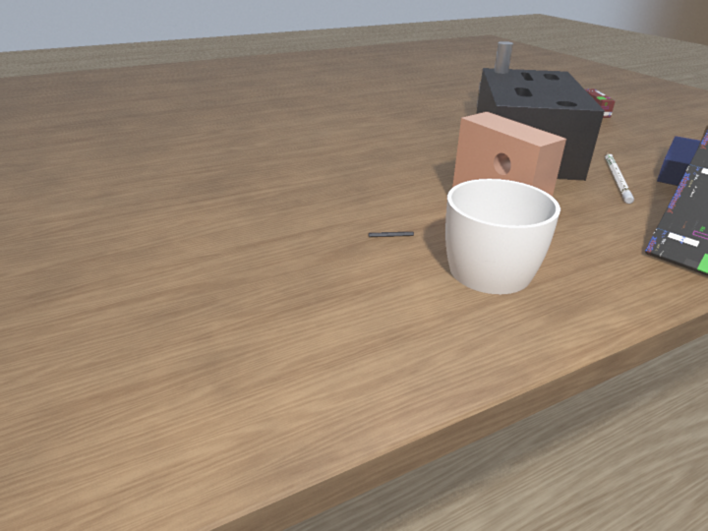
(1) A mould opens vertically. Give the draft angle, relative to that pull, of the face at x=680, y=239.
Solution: 39°
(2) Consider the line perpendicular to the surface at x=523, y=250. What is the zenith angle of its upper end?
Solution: 86°
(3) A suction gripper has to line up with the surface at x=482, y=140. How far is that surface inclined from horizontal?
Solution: 90°
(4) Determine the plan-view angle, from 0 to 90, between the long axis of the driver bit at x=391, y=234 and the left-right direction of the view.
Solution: 5°
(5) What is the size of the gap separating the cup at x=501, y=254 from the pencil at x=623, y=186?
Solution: 16.8 cm
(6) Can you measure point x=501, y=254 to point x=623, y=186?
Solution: 26.0 cm
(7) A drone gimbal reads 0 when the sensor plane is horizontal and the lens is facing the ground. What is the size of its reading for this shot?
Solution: 57°
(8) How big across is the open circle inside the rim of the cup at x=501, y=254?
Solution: 7.6 cm
